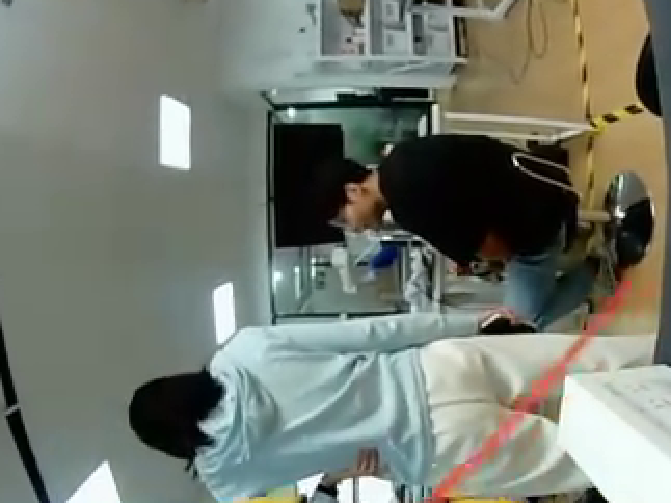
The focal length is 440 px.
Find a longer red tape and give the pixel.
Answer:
(485, 456)

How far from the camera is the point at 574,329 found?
1951 millimetres

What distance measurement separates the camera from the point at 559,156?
1964 mm

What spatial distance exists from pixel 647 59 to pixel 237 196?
5.03 metres

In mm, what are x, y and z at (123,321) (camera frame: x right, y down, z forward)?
(-1458, 432, 2723)

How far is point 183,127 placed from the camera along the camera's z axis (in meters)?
3.66

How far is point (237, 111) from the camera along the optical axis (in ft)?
16.86

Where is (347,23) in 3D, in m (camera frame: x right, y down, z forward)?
(0.079, -2.388, 4.145)

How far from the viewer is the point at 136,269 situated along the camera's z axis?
2919mm

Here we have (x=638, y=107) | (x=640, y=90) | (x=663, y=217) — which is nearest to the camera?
(x=640, y=90)

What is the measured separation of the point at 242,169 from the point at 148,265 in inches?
99.71

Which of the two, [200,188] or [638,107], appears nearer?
[638,107]

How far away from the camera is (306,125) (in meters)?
2.06

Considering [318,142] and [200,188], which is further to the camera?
[200,188]

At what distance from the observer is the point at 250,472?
0.79 metres

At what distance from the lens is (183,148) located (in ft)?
12.10

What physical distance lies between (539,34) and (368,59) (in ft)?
7.03

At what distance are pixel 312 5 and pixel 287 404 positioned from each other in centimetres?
447.8
